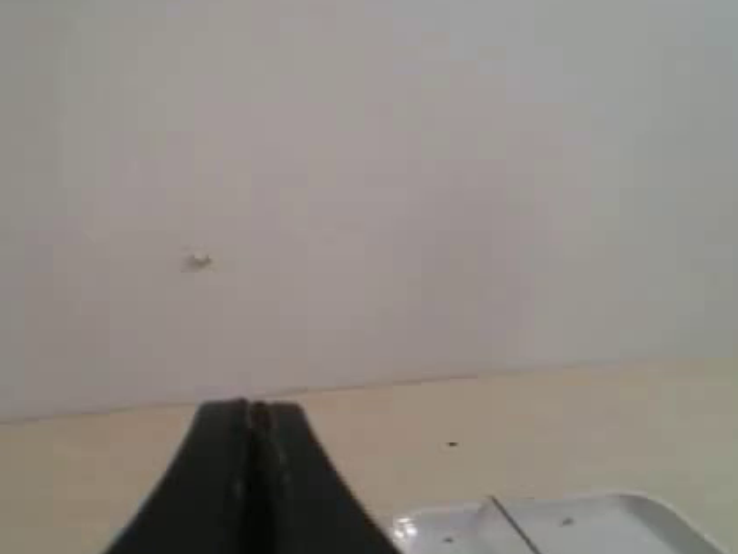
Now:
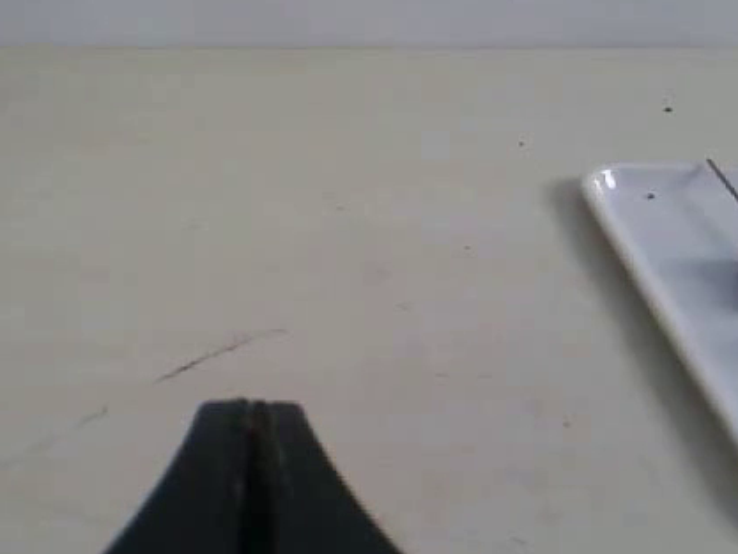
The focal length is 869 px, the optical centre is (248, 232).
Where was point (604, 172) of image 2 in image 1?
[403, 521]
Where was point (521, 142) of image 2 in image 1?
hidden
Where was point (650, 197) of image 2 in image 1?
[448, 540]
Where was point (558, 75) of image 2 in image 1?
[354, 419]
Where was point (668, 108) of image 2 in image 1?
[451, 443]
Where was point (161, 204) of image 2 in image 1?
out of view
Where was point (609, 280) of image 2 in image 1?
out of view
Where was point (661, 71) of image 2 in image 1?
[441, 407]
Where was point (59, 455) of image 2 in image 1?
out of view
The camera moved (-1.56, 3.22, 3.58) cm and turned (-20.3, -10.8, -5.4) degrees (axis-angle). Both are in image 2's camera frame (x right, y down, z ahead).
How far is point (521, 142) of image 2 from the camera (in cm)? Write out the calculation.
Match in image 1: hidden, so can't triangulate
Depth ≈ 55.9 cm
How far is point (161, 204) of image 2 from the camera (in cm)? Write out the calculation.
Match in image 1: out of view, so can't triangulate
Depth ≈ 48.8 cm
